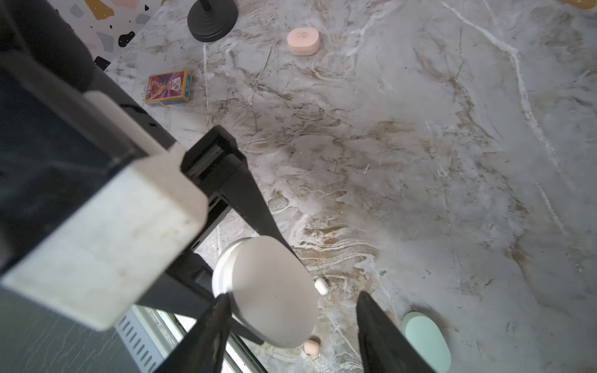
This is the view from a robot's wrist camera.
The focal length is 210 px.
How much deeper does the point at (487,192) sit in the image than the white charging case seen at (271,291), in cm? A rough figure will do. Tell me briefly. Around 19 centimeters, I think.
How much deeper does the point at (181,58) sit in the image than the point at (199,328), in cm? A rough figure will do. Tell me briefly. Around 39 centimeters, I think.
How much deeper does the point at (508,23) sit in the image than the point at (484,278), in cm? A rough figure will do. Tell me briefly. Around 7 centimeters, I think.
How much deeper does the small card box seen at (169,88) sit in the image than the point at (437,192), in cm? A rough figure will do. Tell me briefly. Around 12 centimeters, I think.
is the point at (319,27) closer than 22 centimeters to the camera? No.
